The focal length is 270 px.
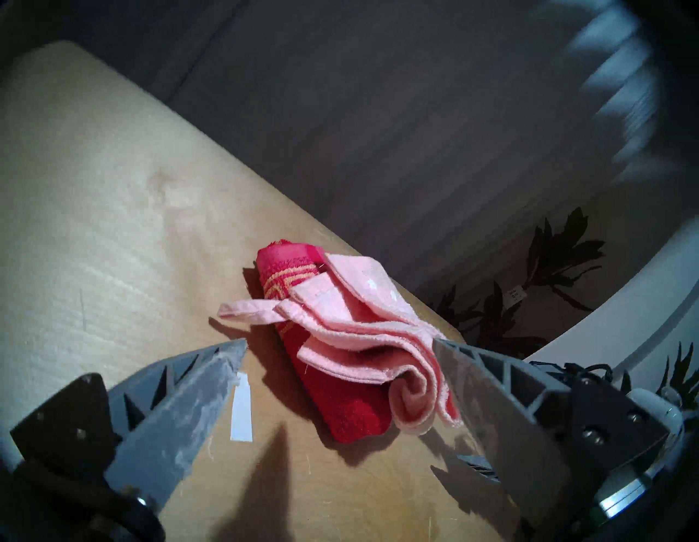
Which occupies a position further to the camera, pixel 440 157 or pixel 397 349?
pixel 440 157

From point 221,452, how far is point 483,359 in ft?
0.462

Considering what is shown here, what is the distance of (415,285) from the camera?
149.3 centimetres

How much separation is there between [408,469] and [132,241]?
1.011 feet

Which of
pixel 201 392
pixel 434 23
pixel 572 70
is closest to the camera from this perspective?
pixel 201 392

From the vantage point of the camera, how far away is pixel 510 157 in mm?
1083

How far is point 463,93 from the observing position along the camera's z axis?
2.906 feet

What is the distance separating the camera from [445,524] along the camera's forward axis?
0.705 feet

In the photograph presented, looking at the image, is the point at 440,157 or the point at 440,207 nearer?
the point at 440,157

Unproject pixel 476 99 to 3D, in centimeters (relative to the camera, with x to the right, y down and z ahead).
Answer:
(49.5, -63.7, 90.6)

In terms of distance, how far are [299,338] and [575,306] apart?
155.9 cm

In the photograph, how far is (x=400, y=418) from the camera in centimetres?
17.4

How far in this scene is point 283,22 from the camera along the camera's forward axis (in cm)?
65.6

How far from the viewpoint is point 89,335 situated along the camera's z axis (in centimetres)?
11.3

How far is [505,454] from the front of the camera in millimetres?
63

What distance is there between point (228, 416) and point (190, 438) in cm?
9.0

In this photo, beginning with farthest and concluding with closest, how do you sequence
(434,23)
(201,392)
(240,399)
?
(434,23) > (240,399) > (201,392)

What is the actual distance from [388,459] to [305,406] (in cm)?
10.4

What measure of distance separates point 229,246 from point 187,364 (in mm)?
189

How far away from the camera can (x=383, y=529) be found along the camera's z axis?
0.548ft

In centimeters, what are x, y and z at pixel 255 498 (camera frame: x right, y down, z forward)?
(-4.9, 12.5, 12.5)

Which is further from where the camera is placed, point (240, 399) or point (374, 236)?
point (374, 236)

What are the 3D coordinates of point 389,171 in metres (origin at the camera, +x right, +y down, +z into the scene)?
(0.177, -0.389, 1.038)
